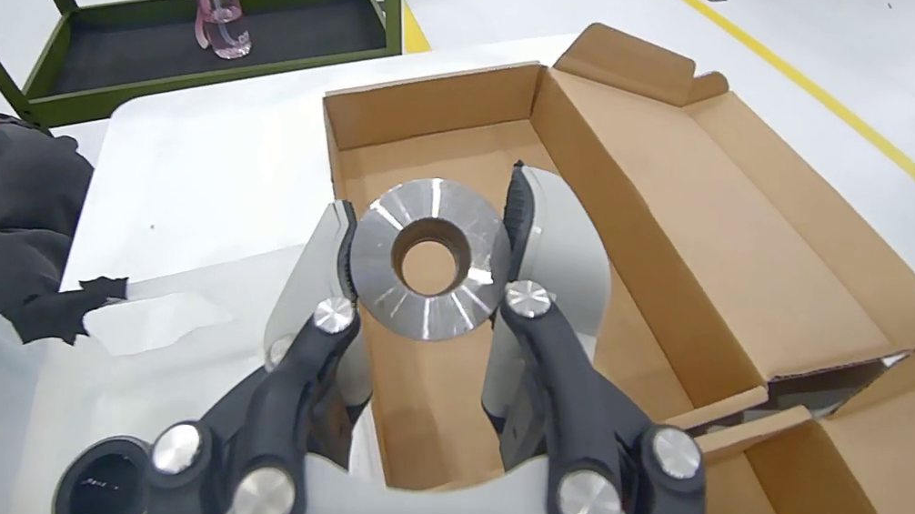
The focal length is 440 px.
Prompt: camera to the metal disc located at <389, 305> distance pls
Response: I'd say 10.6 cm.

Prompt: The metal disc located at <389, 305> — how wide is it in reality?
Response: About 3.8 cm.

